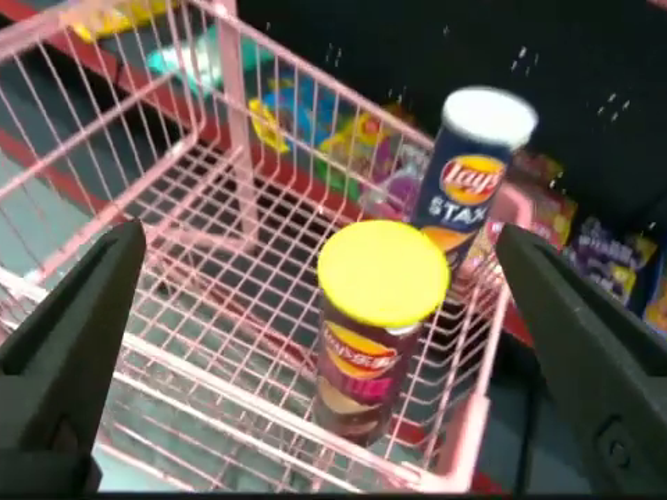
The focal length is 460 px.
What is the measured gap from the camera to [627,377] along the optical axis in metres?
0.08

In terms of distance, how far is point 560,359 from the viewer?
0.10m

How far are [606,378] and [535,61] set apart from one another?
77.8 centimetres

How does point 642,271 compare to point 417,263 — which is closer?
point 417,263

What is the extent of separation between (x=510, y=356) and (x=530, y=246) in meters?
1.06

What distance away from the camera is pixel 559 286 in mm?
105

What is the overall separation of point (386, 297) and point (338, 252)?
0.04m

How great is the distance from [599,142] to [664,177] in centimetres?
11.1

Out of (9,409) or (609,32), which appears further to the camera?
(609,32)

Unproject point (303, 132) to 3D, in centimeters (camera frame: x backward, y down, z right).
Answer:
(-74.9, -19.3, -5.0)

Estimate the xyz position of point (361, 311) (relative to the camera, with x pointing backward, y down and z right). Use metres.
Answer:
(-0.245, 0.033, 0.015)

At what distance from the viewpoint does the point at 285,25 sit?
89.3 centimetres

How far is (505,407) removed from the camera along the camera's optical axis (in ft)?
3.39

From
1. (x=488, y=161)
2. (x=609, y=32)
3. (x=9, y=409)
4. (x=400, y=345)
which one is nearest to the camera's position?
(x=9, y=409)

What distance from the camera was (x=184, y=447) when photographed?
2.859 ft

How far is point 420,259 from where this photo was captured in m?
0.27

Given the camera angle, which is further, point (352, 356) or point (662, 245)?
point (662, 245)

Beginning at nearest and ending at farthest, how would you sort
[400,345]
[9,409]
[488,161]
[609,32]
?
[9,409]
[400,345]
[488,161]
[609,32]

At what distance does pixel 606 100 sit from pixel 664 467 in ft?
2.63

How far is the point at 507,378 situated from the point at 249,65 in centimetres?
87.4

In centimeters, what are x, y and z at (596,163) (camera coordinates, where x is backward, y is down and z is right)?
(-80.1, -14.5, 43.8)

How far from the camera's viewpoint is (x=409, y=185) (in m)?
0.73

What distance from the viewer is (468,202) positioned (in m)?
0.41
